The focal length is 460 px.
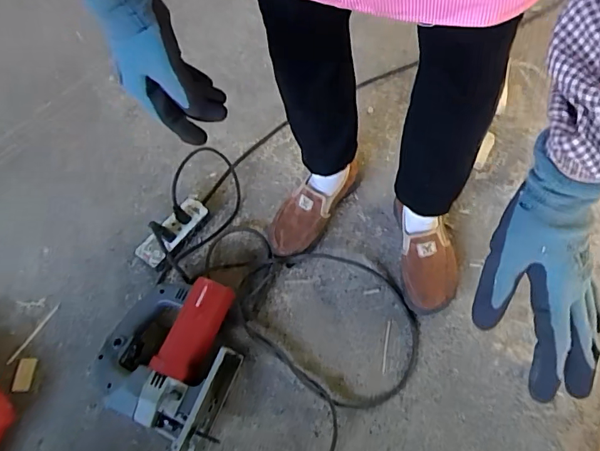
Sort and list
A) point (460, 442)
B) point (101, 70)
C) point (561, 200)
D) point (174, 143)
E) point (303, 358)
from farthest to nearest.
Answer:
1. point (101, 70)
2. point (174, 143)
3. point (303, 358)
4. point (460, 442)
5. point (561, 200)

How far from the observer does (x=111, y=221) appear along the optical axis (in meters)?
0.91

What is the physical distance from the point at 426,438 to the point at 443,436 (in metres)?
0.03

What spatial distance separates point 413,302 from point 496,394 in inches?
7.20

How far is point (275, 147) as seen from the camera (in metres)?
0.94

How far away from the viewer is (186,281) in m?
0.76

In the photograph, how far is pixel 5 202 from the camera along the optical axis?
3.098 feet

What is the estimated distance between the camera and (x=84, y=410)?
0.74 meters

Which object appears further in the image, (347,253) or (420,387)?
(347,253)

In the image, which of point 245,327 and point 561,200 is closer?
point 561,200

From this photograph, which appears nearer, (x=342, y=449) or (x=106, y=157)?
(x=342, y=449)

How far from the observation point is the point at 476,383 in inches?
27.31

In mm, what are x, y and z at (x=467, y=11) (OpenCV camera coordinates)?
(156, -198, 416)

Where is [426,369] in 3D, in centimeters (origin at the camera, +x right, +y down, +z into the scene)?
(20.0, 22.6, 71.4)

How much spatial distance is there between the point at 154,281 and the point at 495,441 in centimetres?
61.0

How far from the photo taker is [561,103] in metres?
0.26

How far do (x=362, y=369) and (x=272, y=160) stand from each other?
0.44m

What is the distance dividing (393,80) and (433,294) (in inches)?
19.21

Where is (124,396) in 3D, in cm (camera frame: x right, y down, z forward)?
(-24.8, 24.5, 69.4)

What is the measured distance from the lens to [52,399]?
2.472 feet

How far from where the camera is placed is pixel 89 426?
0.73 metres

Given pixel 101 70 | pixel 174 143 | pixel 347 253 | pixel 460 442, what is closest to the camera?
pixel 460 442

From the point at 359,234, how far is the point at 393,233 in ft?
0.20
